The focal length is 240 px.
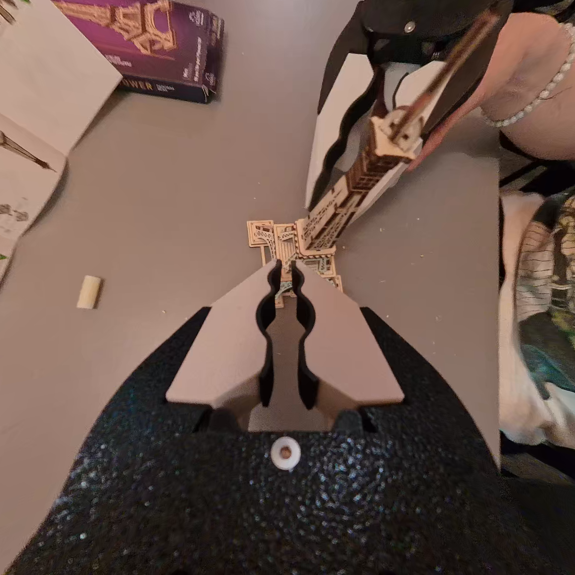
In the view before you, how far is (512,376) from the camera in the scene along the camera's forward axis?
0.317 m

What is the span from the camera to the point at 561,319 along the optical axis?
28.1 centimetres

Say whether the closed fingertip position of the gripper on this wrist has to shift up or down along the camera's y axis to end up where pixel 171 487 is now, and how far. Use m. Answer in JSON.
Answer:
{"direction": "down", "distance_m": 0.052}

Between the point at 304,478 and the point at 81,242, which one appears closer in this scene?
the point at 304,478

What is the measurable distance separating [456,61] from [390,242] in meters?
0.195

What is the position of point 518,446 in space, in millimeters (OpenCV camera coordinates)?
(379, 261, 396)

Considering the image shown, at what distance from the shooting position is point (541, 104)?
0.214 metres

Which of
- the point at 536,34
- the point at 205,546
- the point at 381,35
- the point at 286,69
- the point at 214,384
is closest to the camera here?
the point at 205,546

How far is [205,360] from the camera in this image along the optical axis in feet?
0.244

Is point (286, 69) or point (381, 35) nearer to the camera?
point (381, 35)

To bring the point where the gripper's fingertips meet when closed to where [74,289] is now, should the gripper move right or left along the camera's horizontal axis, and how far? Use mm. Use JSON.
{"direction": "left", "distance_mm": 170}

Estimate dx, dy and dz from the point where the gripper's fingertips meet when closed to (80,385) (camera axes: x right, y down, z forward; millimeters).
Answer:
(-157, 89, 30)

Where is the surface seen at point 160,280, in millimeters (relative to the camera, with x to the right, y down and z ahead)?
(-109, -6, 206)

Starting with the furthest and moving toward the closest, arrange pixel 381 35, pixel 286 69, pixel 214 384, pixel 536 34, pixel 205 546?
pixel 286 69 → pixel 536 34 → pixel 381 35 → pixel 214 384 → pixel 205 546

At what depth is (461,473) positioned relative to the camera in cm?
5.0

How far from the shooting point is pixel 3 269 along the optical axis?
184 mm

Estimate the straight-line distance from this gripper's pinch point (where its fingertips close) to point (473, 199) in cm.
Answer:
26.7

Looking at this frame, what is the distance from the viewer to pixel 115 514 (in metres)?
0.042

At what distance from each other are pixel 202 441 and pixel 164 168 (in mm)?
243

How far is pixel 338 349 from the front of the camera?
7.8cm

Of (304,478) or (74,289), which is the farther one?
(74,289)

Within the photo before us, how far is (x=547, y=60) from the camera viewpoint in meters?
0.187

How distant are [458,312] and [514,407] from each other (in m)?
0.196

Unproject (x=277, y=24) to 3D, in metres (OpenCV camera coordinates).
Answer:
(-0.011, -0.298, 0.273)

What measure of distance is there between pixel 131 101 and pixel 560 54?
0.360 m

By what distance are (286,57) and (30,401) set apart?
1.300 feet

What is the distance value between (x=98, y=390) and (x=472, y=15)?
336 mm
